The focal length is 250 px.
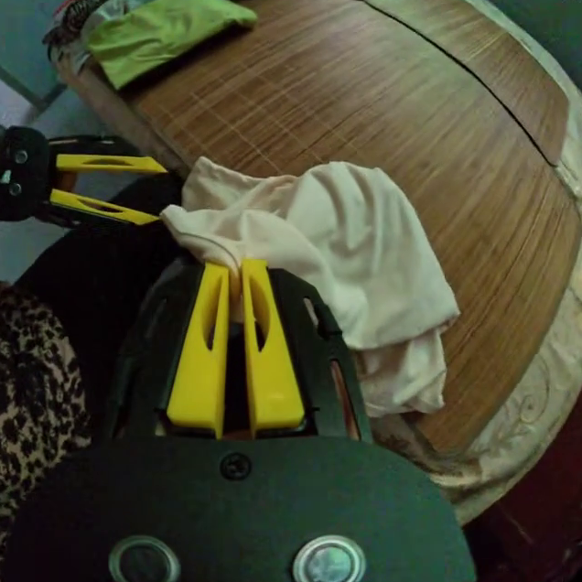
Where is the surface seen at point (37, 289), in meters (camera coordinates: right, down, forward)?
(-0.426, 0.007, 0.289)

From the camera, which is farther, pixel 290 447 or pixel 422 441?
pixel 422 441

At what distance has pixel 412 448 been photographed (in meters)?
0.408

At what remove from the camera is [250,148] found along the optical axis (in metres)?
0.408

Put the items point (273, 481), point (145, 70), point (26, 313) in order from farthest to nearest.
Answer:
point (145, 70)
point (26, 313)
point (273, 481)

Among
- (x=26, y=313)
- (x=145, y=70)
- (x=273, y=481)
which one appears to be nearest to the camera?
(x=273, y=481)

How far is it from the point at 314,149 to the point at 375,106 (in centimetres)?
17.6

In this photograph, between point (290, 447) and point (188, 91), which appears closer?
point (290, 447)

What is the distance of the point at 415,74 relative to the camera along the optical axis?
0.428 metres

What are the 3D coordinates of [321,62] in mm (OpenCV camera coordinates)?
(94, -498, 428)

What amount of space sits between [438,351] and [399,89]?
520 mm

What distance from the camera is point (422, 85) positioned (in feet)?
1.398

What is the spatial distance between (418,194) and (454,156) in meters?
0.136

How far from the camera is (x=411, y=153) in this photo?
1.352 ft

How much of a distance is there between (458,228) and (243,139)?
1.395ft

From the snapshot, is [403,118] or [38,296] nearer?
[38,296]

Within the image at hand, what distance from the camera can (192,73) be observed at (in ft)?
1.382

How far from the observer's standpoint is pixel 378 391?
35.2 centimetres

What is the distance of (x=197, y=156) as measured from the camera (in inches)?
16.00

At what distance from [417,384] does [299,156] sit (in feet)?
1.370

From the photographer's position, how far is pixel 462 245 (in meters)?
0.407

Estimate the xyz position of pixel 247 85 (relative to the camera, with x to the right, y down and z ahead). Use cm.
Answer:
(-7.3, -42.9, 42.1)

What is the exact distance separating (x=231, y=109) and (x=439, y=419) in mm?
697
